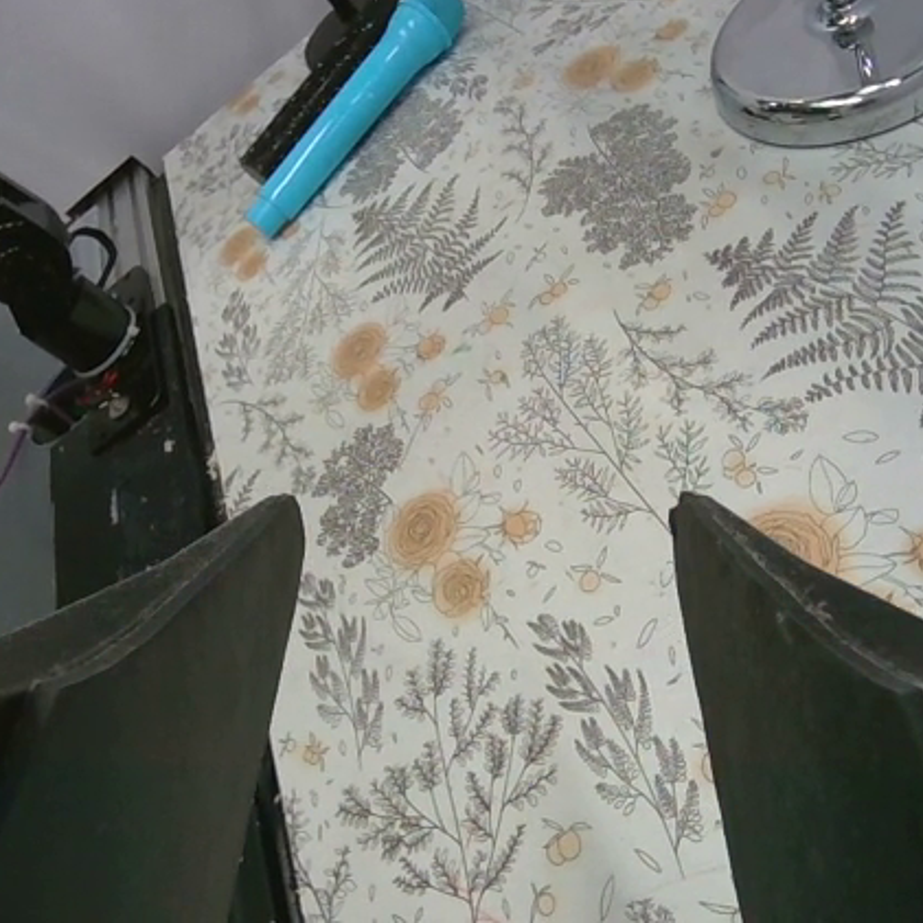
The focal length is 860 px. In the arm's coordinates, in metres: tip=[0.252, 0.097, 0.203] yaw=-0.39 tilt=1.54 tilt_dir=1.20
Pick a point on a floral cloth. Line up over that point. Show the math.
Floral cloth: at (564, 308)
Spot straight below the gripper: (773, 780)
Offset right in the image ≈ -0.062 m
Offset up in the image ≈ 0.240 m
Image right, in the arm's axes = (cos(yaw), sin(yaw)) = (cos(-0.39), sin(-0.39)) = (0.925, -0.380)
Image up, in the arm's axes = (-sin(yaw), cos(yaw)) = (0.380, 0.925)
Move = offset right × image right + offset up × image up = -0.062 × (0.925, -0.380) + 0.240 × (0.380, 0.925) = (0.034, 0.246) m
New position = tip + move = (0.252, 0.097) + (0.034, 0.246) = (0.286, 0.343) m
Length of the move = √(0.034² + 0.246²) = 0.248 m
Lined up already (within 0.02 m)? 0.248 ≥ 0.02, so no
